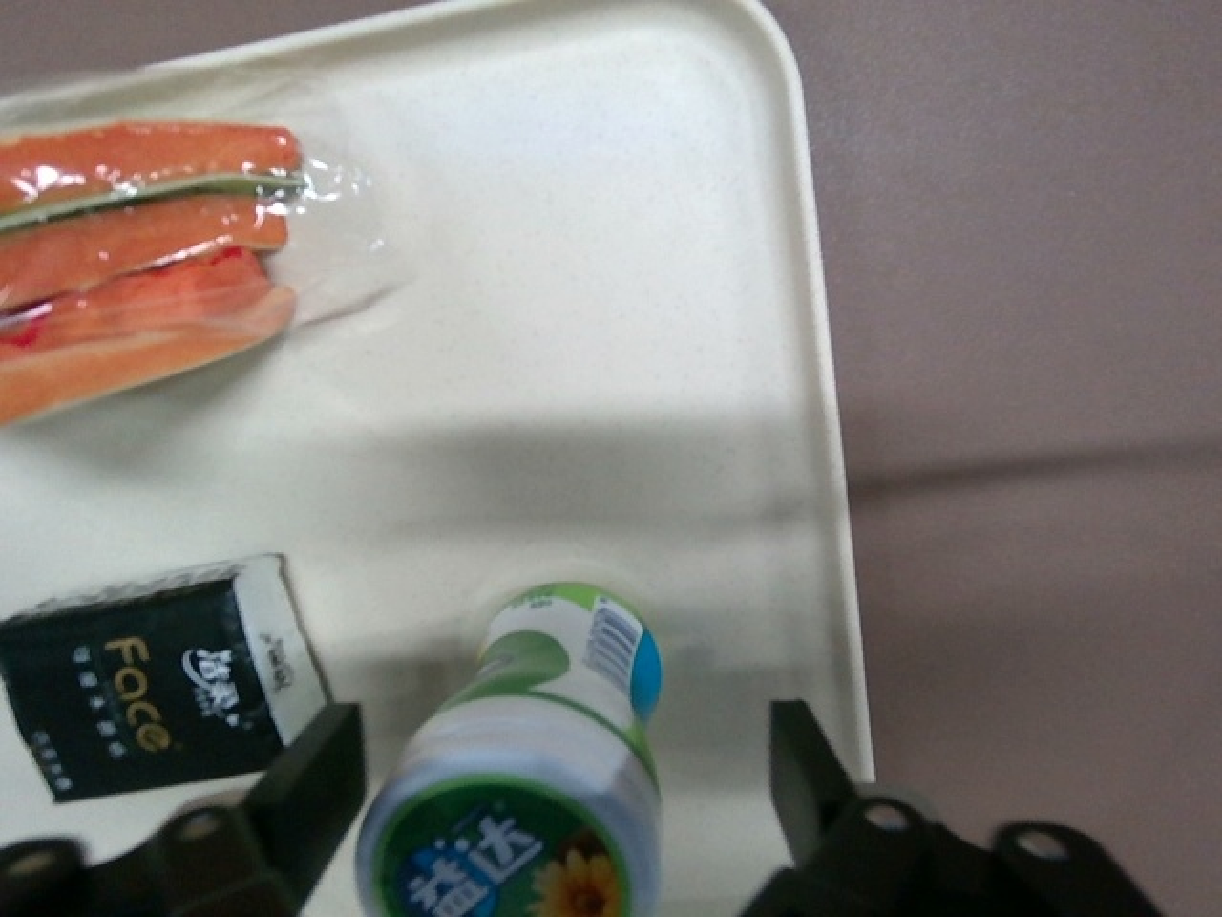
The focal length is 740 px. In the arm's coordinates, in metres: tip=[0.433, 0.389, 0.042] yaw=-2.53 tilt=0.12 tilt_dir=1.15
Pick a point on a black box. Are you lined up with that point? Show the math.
Black box: at (155, 698)
Going straight down, the gripper lands at: (573, 712)
Offset right in the image ≈ -0.110 m
Offset up in the image ≈ -0.011 m
Image right, in the arm's axes = (cos(yaw), sin(yaw)) = (cos(-2.53), sin(-2.53)) = (-0.819, -0.574)
Image up, in the arm's axes = (-sin(yaw), cos(yaw)) = (0.574, -0.819)
Move = offset right × image right + offset up × image up = -0.110 × (-0.819, -0.574) + (-0.011) × (0.574, -0.819) = (0.084, 0.072) m
Target = tip + move = (0.433, 0.389) + (0.084, 0.072) = (0.517, 0.461) m
Length of the move = √(0.084² + 0.072²) = 0.111 m
Lined up (within 0.02 m)? 0.111 ≥ 0.02, so no
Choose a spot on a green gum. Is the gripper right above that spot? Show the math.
Green gum: at (545, 782)
Going straight down, the gripper lands at: (573, 712)
Offset right in the image ≈ 0.002 m
Offset up in the image ≈ 0.007 m (measured in the arm's xy plane; from this camera angle, the point appears below the landing spot)
Image right, in the arm's axes = (cos(yaw), sin(yaw)) = (cos(-2.53), sin(-2.53)) = (-0.819, -0.574)
Image up, in the arm's axes = (-sin(yaw), cos(yaw)) = (0.574, -0.819)
Move = offset right × image right + offset up × image up = 0.002 × (-0.819, -0.574) + 0.007 × (0.574, -0.819) = (0.002, -0.007) m
Target = tip + move = (0.433, 0.389) + (0.002, -0.007) = (0.435, 0.382) m
Length of the move = √(0.002² + (-0.007)²) = 0.007 m
Lined up (within 0.02 m)? 0.007 < 0.02, so yes
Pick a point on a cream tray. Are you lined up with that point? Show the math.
Cream tray: at (629, 287)
Going straight down, the gripper lands at: (573, 712)
Offset right in the image ≈ 0.010 m
Offset up in the image ≈ 0.089 m
Image right, in the arm's axes = (cos(yaw), sin(yaw)) = (cos(-2.53), sin(-2.53)) = (-0.819, -0.574)
Image up, in the arm's axes = (-sin(yaw), cos(yaw)) = (0.574, -0.819)
Move = offset right × image right + offset up × image up = 0.010 × (-0.819, -0.574) + 0.089 × (0.574, -0.819) = (0.043, -0.079) m
Target = tip + move = (0.433, 0.389) + (0.043, -0.079) = (0.476, 0.310) m
Length of the move = √(0.043² + (-0.079)²) = 0.090 m
Lined up (within 0.02 m)? 0.090 ≥ 0.02, so no
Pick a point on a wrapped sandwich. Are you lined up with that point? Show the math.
Wrapped sandwich: at (134, 232)
Going straight down, the gripper lands at: (573, 712)
Offset right in the image ≈ -0.086 m
Offset up in the image ≈ 0.101 m
Image right, in the arm's axes = (cos(yaw), sin(yaw)) = (cos(-2.53), sin(-2.53)) = (-0.819, -0.574)
Image up, in the arm's axes = (-sin(yaw), cos(yaw)) = (0.574, -0.819)
Move = offset right × image right + offset up × image up = -0.086 × (-0.819, -0.574) + 0.101 × (0.574, -0.819) = (0.128, -0.033) m
Target = tip + move = (0.433, 0.389) + (0.128, -0.033) = (0.561, 0.356) m
Length of the move = √(0.128² + (-0.033)²) = 0.132 m
Lined up (within 0.02 m)? 0.132 ≥ 0.02, so no
